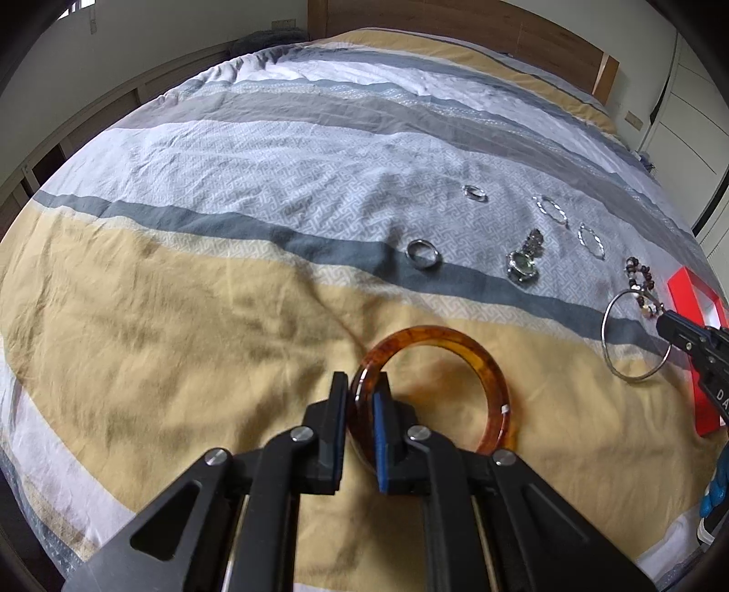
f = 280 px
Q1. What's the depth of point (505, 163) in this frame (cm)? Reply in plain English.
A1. Point (505, 163) is at a depth of 25.1 cm.

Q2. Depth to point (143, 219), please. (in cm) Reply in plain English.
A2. The distance between the lens and point (143, 219) is 17.1 cm.

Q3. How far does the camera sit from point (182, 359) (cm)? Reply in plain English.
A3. Looking through the camera, point (182, 359) is about 12.4 cm away.

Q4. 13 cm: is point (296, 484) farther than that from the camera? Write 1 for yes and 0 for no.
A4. 0

